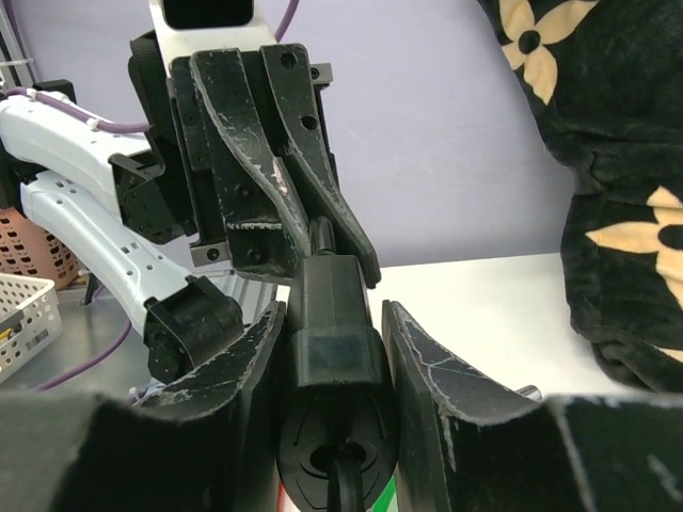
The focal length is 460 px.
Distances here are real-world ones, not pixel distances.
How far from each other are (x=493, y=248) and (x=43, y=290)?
0.678 metres

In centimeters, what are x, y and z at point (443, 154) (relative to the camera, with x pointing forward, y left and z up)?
(70.4, -15.6, 15.6)

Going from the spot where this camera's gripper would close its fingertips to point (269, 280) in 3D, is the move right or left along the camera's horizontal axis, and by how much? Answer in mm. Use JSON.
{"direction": "left", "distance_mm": 31}

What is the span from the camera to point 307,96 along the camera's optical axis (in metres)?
0.203

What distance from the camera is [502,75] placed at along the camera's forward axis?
0.651 m

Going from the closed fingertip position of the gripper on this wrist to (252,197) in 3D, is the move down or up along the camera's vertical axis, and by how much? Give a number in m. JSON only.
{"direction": "up", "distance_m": 0.044}

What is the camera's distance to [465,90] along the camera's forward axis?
66.1cm

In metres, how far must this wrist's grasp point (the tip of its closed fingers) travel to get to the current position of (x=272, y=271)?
0.061

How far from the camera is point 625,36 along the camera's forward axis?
1.643ft

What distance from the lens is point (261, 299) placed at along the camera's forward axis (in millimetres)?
689

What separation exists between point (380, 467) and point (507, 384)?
445 millimetres

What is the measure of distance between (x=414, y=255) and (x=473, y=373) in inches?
27.77

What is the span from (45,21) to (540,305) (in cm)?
75.3

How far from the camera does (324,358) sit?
9.9 centimetres

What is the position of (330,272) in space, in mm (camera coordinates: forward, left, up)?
(123, 3, -4)

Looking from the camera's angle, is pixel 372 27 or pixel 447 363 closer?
pixel 447 363

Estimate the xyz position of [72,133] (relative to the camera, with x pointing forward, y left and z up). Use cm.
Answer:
(37.5, 22.0, 10.0)

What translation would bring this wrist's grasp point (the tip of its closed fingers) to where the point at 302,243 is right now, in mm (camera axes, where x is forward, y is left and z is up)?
(12, 13, 22)

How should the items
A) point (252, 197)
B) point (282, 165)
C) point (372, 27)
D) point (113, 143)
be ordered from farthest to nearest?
point (372, 27)
point (113, 143)
point (252, 197)
point (282, 165)

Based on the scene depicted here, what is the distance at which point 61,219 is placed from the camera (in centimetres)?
44.5

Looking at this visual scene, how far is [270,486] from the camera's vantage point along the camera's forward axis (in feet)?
0.351

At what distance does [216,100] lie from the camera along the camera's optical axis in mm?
192

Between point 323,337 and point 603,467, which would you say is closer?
point 603,467

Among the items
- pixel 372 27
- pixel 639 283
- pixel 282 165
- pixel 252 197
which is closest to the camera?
pixel 282 165

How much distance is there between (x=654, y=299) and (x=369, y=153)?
1.362ft

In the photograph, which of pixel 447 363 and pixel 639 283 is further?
pixel 639 283

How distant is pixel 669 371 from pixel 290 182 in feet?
1.440
